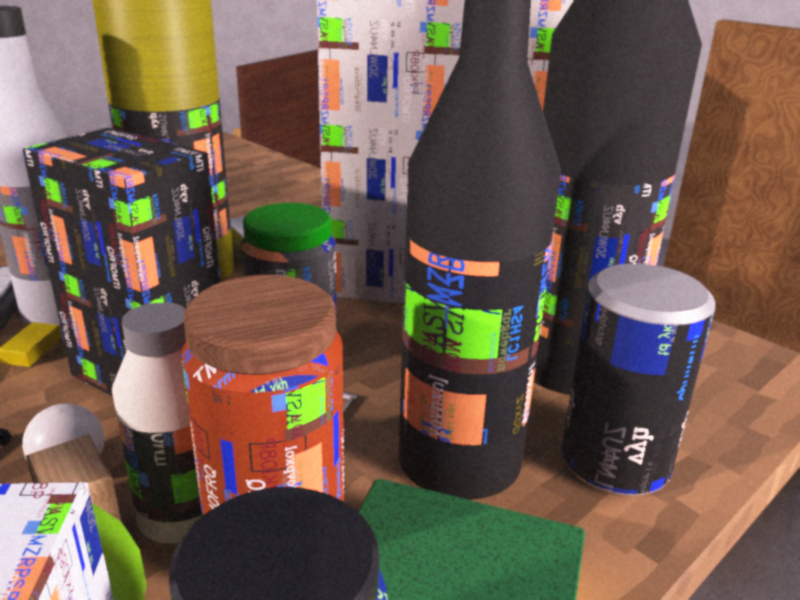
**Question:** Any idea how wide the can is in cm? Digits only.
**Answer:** 6.3

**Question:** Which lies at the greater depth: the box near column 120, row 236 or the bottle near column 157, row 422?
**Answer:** box

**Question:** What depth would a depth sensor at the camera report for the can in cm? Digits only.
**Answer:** 38.8

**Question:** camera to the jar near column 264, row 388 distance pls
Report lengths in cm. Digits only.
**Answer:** 28.9

